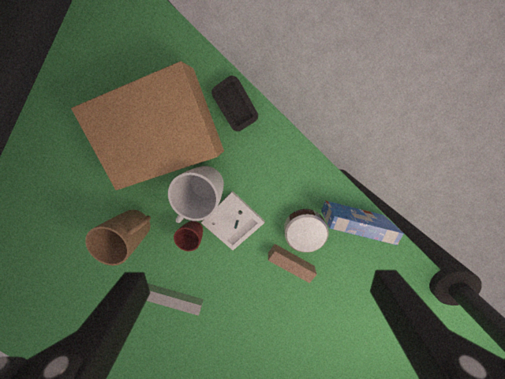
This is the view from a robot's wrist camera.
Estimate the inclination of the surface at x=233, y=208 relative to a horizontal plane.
Approximately 1 degree.

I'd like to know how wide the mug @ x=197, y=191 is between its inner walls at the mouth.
Approximately 8 centimetres.

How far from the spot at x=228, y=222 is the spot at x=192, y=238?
Approximately 9 centimetres.

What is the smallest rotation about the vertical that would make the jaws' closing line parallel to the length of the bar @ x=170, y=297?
Approximately 17 degrees.

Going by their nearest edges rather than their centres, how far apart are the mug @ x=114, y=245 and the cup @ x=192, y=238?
Approximately 6 centimetres.

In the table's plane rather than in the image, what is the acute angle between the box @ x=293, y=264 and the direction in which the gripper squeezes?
Approximately 31 degrees.

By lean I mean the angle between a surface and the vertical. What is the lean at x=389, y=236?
Approximately 90 degrees.

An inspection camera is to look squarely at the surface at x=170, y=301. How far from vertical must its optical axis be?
Approximately 1 degree.

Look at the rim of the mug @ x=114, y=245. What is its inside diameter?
Approximately 8 centimetres.

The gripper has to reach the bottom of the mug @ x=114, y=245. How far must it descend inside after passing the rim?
Approximately 9 centimetres.

